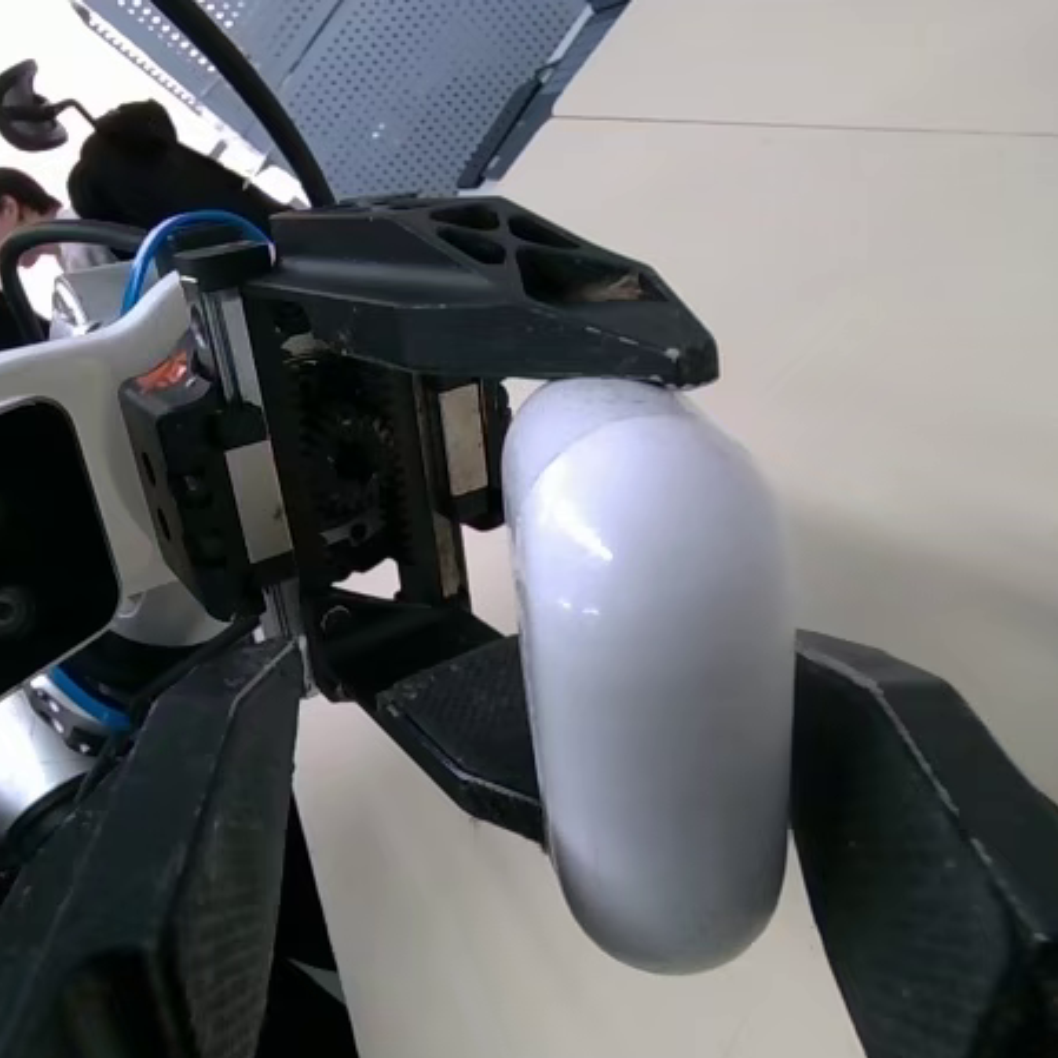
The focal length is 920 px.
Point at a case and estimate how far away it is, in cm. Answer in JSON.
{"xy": [651, 708], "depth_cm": 7.0}
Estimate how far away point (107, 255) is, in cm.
23.1
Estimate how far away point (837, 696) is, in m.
0.080
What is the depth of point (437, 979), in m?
0.295
